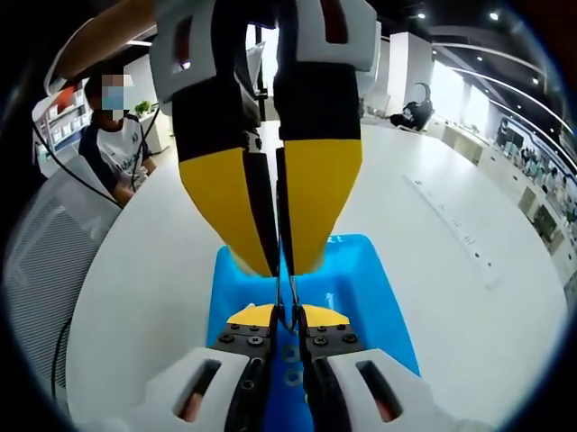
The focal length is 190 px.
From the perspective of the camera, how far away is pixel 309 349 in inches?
2.48

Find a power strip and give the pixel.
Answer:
[455, 229]

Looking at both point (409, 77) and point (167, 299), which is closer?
point (167, 299)

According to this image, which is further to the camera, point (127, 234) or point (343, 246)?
point (127, 234)

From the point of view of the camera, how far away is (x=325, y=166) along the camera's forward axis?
0.048 metres

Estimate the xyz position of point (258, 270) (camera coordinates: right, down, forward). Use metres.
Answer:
(-0.011, 0.018, 0.066)

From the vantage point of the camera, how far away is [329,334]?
0.073 m

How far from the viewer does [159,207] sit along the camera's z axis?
0.875ft

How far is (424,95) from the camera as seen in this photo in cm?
136.2

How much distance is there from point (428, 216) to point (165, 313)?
1.238 ft

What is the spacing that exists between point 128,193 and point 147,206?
1.540 feet

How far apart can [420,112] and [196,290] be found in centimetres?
231.0

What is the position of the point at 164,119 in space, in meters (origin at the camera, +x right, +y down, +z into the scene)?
(-2.399, -1.934, 2.677)

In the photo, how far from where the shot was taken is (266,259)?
0.064 m

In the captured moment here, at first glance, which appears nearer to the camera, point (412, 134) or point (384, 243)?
point (384, 243)

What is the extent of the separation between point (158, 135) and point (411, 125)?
12.039 ft

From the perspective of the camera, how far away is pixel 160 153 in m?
2.620

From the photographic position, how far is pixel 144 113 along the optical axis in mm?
2415

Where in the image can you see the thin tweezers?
(279, 298)
